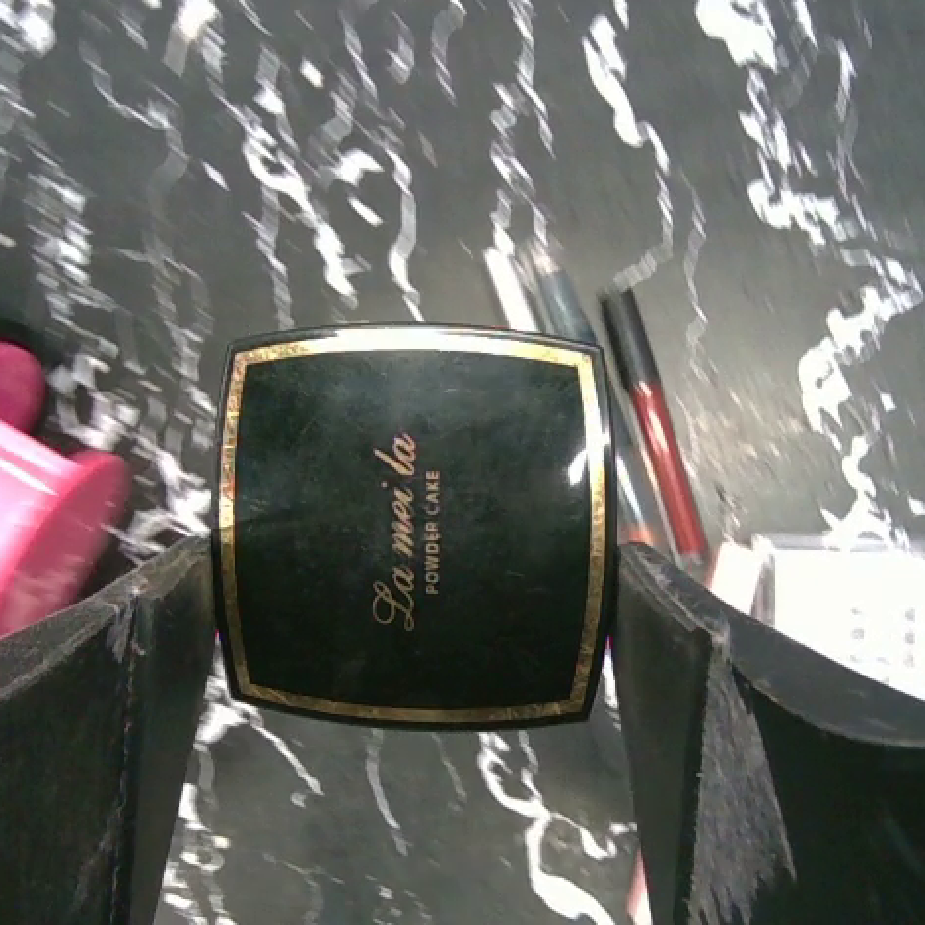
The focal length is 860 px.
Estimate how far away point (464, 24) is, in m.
0.352
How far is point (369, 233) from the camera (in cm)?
34.7
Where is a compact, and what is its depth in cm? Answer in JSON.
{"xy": [411, 551], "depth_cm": 13.2}
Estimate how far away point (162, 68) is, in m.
0.374
